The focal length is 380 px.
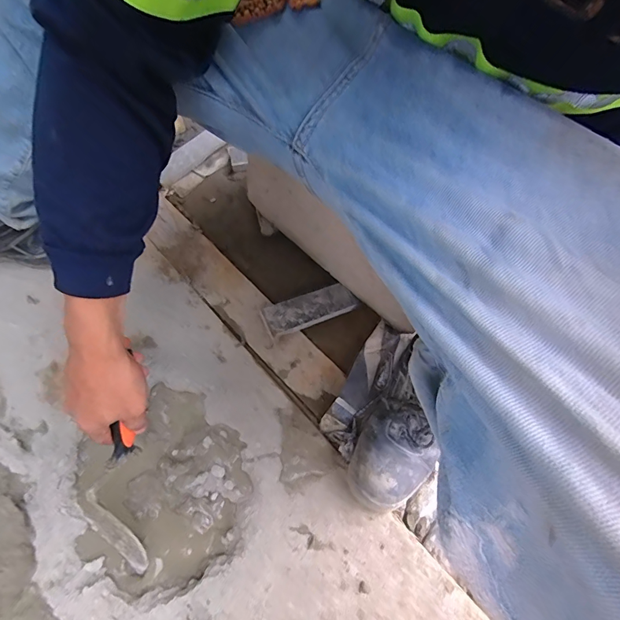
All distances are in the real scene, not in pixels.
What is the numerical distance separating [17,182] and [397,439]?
61.4 centimetres

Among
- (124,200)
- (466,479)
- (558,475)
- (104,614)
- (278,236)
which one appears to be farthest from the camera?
(278,236)

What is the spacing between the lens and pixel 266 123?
30.9 cm

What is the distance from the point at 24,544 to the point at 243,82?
0.576m

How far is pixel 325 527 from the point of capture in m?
0.513

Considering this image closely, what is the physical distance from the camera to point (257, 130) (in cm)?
32.1

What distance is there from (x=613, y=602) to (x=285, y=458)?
46.4cm

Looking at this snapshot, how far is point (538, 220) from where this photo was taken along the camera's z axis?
0.646 feet

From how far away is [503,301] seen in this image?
17.9 centimetres

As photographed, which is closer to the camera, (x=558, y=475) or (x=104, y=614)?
(x=558, y=475)

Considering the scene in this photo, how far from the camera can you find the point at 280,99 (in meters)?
0.296

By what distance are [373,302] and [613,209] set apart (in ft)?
1.448

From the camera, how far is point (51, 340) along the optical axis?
0.625m

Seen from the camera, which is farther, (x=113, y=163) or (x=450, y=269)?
(x=113, y=163)

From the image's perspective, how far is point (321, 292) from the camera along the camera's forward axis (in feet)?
2.152

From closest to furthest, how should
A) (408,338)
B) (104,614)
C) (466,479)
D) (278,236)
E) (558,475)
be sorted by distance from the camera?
1. (558,475)
2. (466,479)
3. (104,614)
4. (408,338)
5. (278,236)

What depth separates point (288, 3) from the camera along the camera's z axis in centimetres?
31.1

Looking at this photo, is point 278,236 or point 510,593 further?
point 278,236

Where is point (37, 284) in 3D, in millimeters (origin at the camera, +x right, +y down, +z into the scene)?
(-482, -44, 666)

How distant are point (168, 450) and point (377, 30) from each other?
533mm

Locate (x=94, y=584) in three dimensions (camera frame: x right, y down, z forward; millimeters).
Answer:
(-253, 322, 442)

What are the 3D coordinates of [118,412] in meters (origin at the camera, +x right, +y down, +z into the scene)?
(-0.179, 0.096, 0.353)

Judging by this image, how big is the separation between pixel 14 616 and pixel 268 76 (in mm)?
622
